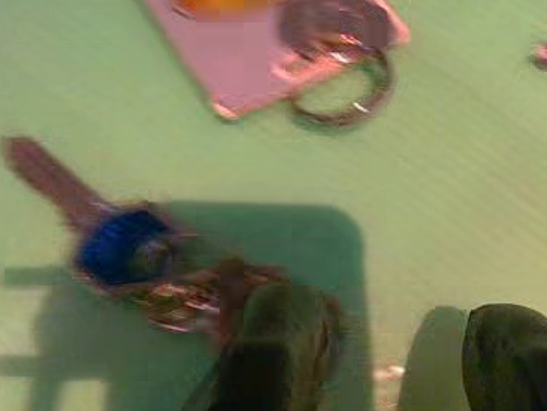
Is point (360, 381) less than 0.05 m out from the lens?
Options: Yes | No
No

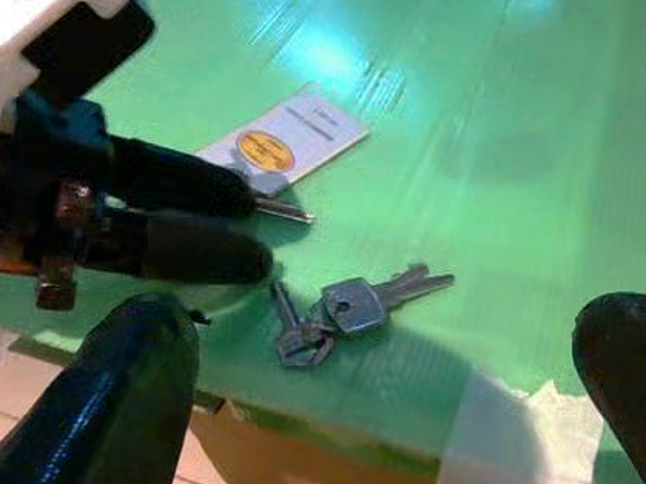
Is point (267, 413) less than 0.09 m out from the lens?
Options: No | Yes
No

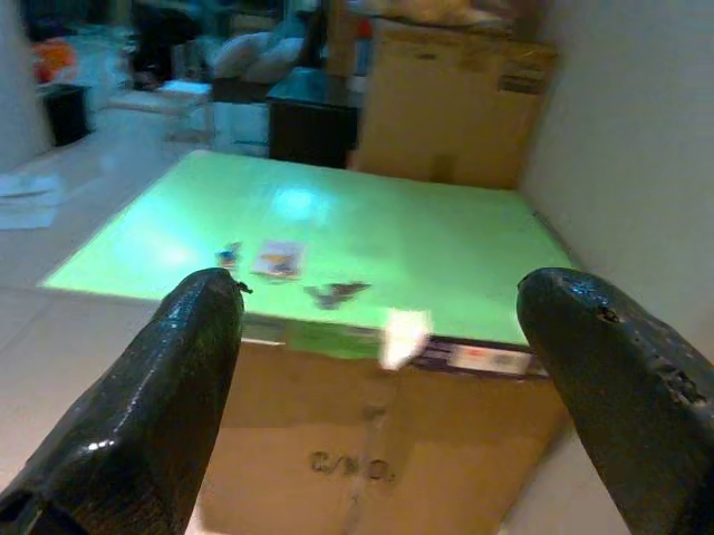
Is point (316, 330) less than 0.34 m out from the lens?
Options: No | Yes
No

